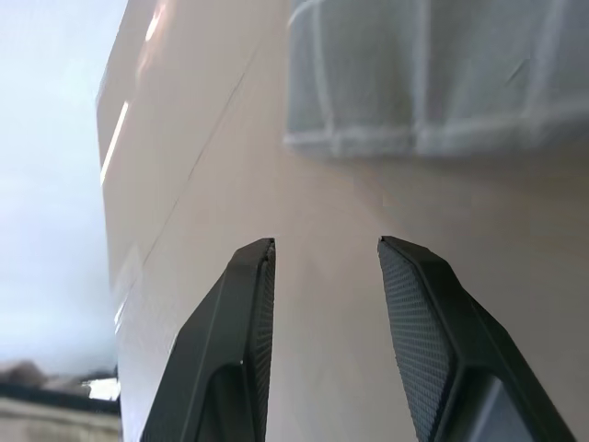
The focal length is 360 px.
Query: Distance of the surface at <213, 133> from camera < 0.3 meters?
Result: Yes.
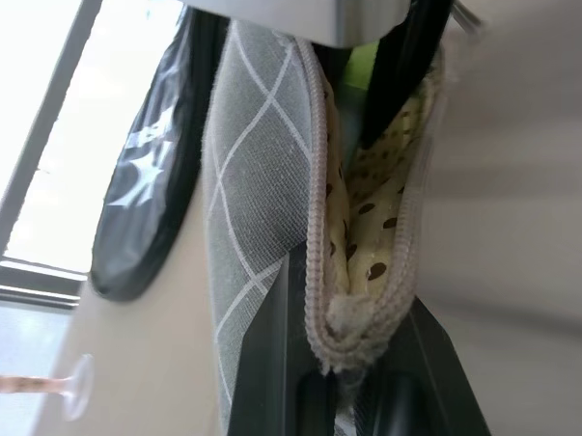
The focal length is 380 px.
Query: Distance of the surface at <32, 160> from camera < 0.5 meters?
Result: No.
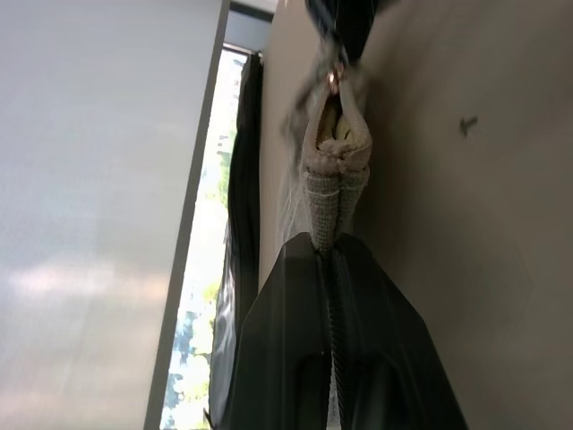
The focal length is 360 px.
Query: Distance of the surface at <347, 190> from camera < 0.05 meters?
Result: No.
